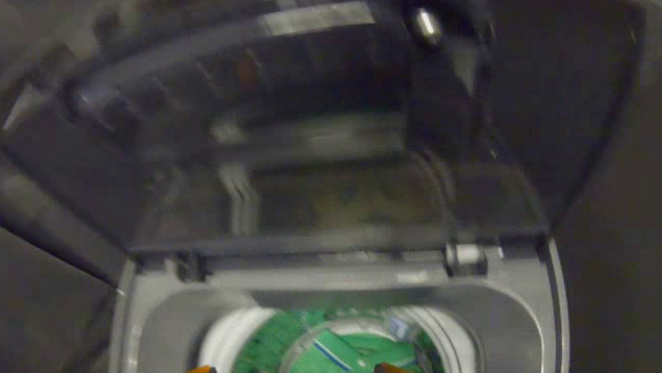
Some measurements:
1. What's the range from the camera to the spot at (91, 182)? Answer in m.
approximately 0.184 m
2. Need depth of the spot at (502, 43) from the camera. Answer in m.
approximately 0.118 m
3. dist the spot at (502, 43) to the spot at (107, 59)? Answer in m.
approximately 0.169 m
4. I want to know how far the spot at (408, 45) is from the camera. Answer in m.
approximately 0.121 m
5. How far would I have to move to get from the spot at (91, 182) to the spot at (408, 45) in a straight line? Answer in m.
approximately 0.209 m
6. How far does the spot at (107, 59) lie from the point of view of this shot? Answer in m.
approximately 0.115 m
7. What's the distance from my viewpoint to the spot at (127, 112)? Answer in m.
approximately 0.140 m
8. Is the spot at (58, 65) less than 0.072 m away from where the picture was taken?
nope
